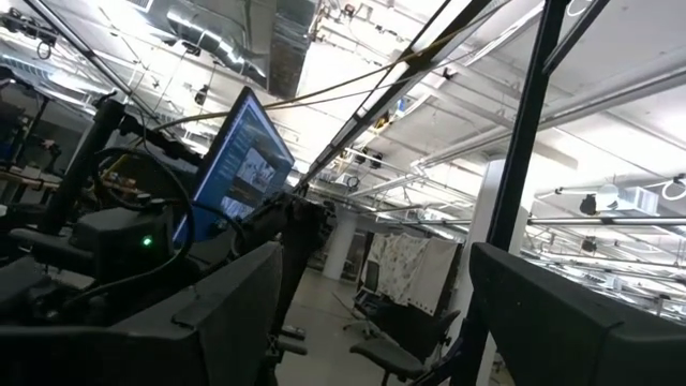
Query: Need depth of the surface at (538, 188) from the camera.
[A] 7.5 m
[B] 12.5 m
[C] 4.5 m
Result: C
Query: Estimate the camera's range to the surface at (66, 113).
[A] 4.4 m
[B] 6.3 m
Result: A
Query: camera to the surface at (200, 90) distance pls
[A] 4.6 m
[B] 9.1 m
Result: A
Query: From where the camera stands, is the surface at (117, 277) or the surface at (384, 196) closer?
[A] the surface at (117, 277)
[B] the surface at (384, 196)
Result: A
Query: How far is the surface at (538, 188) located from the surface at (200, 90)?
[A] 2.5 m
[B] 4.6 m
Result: B
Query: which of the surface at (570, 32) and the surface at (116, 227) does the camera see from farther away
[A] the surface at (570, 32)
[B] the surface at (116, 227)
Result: A
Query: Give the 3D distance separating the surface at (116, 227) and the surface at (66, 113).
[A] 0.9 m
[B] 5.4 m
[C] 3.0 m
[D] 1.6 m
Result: B
